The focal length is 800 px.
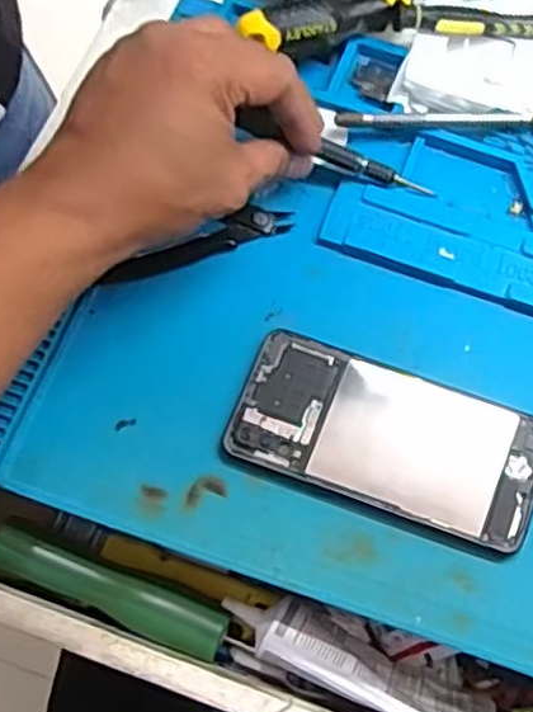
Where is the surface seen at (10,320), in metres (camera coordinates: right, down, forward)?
(-0.107, -0.013, 0.372)

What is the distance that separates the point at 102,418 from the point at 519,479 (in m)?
0.221

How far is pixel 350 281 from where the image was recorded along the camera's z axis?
0.452 meters

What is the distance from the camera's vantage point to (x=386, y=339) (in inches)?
17.15

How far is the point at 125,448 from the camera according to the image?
434 millimetres

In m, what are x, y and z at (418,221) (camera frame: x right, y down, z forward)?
(0.088, -0.075, 0.456)

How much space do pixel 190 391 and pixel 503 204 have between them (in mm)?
207

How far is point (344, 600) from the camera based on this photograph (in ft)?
1.289

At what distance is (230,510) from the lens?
0.414 metres

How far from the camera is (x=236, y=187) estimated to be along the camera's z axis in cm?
40.7

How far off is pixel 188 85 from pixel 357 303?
0.142 metres

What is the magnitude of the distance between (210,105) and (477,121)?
0.178m

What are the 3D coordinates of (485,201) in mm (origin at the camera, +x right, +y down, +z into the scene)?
(128, -89, 460)

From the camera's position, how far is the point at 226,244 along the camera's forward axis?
471mm

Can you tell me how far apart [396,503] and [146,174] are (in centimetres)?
19.2

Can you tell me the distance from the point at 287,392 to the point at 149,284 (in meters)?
0.104

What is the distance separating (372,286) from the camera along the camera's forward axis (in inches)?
17.72

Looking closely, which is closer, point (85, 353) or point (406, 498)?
point (406, 498)

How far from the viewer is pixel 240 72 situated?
1.267 ft
